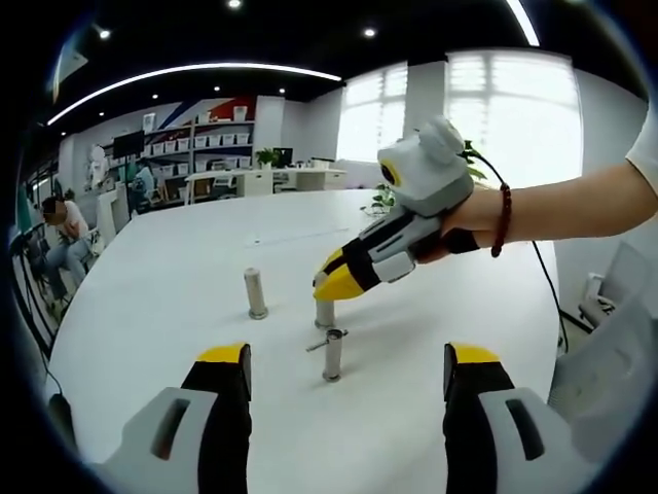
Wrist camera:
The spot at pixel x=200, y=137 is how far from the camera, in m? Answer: I'd say 3.565 m.
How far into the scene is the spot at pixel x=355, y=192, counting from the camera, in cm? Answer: The spot at pixel x=355, y=192 sits about 121.9 cm away.
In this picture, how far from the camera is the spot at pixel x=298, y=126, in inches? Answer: Close to 189.1 in.
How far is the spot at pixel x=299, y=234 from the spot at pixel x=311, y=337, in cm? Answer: Roughly 34.5 cm.
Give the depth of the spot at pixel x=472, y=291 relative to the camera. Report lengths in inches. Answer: Around 13.7 in.
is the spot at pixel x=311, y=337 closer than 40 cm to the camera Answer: yes
